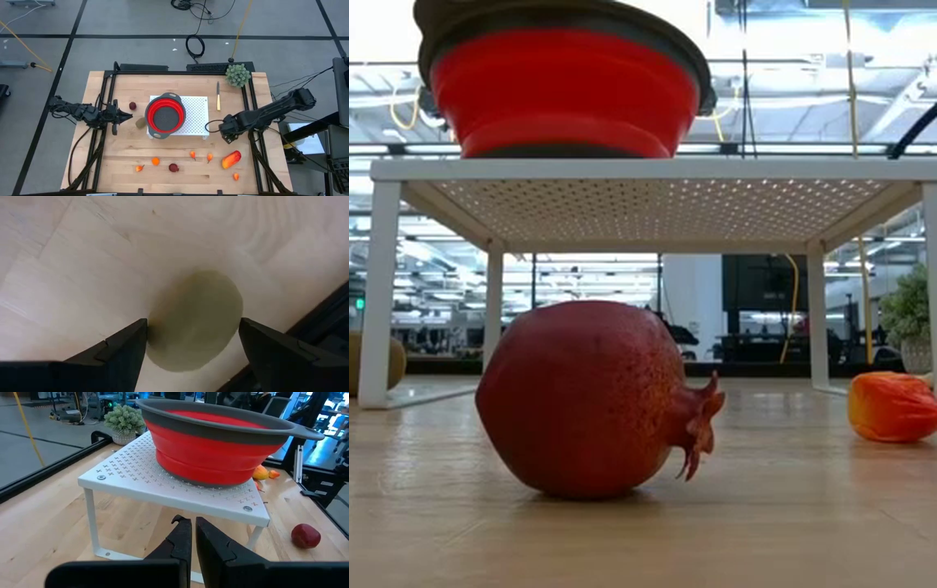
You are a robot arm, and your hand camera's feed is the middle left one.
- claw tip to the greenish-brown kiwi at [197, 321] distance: 0.004 m
